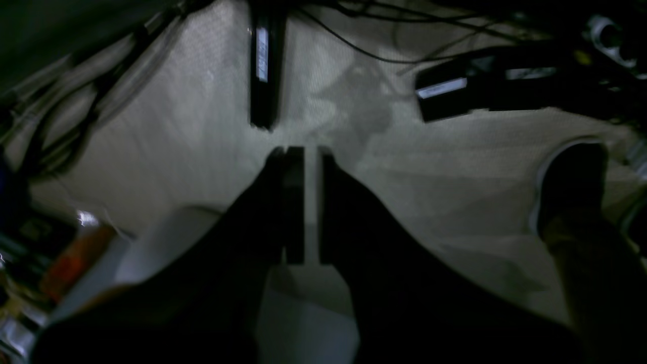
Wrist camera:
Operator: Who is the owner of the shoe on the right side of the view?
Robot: The photo does not show who owns the shoe, so I cannot tell.
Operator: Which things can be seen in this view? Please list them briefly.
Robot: Gripper jaws, cables, dark devices, a shoe, the floor
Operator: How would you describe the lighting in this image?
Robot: The image is very dim, with much of the scene in deep shadow.
Operator: From where this photo was taken, how far away is the spot at <493, 153>?
Robot: Approx. 22.9 inches.
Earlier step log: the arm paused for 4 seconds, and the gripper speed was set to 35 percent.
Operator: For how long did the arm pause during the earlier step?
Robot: 4 seconds
